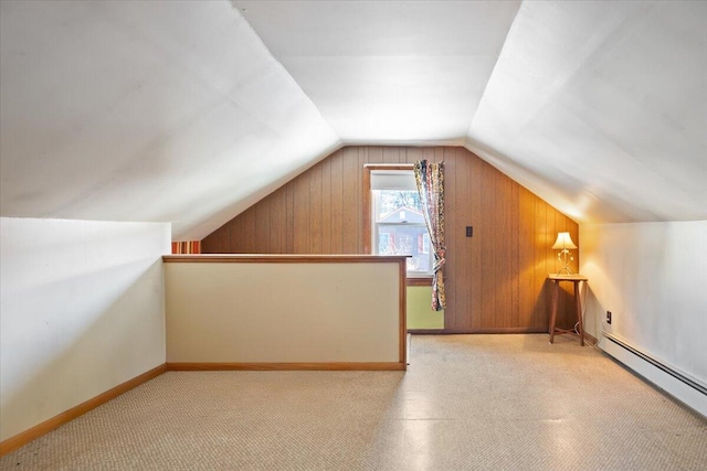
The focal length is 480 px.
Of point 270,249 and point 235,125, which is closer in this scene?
point 235,125

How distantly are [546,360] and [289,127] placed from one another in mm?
2934

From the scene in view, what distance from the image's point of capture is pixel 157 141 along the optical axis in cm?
259

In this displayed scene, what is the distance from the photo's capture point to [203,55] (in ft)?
6.93

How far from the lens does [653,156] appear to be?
2.43 metres

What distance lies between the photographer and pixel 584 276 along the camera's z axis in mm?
4934

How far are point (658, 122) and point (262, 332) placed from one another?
3.13 metres

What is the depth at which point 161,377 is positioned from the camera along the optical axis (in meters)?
3.82

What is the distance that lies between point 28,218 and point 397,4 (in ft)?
7.37

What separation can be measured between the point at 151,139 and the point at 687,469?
10.2 feet

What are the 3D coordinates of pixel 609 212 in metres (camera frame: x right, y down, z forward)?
(2.17, -0.20, 4.08)

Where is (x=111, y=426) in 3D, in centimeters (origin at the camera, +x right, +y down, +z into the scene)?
(-145, 114, 287)

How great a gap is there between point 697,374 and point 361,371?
2.31 m

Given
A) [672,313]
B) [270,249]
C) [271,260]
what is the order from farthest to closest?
[270,249] → [271,260] → [672,313]

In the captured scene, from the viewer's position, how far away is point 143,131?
2.41 m

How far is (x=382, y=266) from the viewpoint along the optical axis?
13.1 feet

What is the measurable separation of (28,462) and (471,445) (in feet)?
7.47

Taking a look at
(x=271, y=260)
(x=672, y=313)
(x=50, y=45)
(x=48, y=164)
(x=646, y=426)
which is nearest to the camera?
(x=50, y=45)

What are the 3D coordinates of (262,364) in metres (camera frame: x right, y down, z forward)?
(-0.76, 1.08, 4.00)

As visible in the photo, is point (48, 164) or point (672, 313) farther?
point (672, 313)

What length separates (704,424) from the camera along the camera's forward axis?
9.14 feet

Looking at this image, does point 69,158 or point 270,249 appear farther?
point 270,249

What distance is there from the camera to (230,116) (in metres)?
2.85
